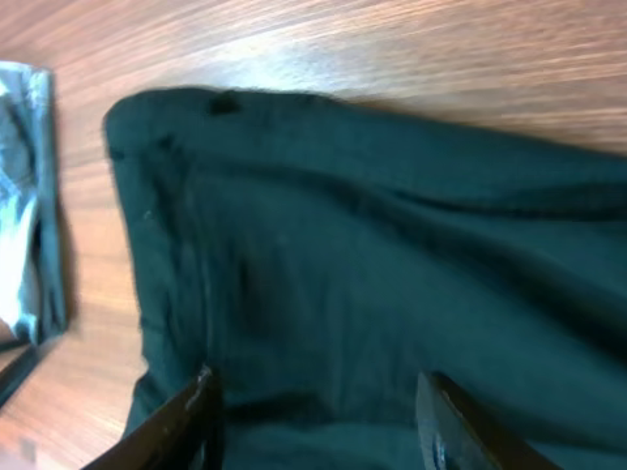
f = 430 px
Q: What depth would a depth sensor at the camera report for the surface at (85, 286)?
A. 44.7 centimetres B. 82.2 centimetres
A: A.
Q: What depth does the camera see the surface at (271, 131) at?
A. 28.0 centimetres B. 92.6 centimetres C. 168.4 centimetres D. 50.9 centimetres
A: A.
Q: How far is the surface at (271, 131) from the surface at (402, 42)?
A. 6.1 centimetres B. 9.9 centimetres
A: B.
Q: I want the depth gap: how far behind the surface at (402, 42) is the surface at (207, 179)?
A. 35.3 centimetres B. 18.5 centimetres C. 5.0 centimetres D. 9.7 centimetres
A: D.
